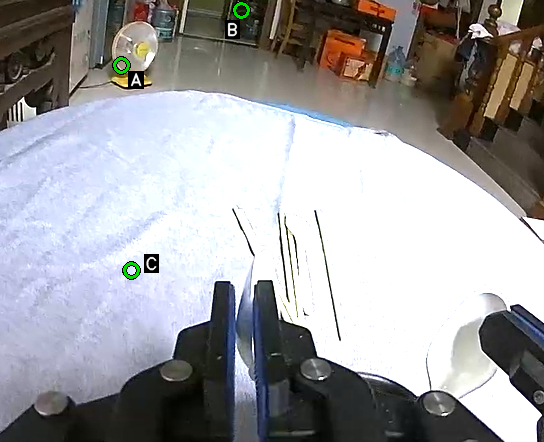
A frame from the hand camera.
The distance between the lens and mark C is 33.6cm.
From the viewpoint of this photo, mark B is 463.6cm away.
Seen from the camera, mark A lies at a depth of 235.8cm.
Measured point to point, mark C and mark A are 244.3cm apart.
